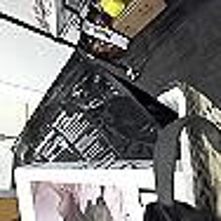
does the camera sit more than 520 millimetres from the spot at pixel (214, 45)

Yes.

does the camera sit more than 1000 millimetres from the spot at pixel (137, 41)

Yes.

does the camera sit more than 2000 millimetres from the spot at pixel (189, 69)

No.

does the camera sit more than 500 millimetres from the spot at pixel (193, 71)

Yes.

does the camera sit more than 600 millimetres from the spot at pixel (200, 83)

Yes.

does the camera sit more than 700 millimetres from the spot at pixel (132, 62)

Yes.

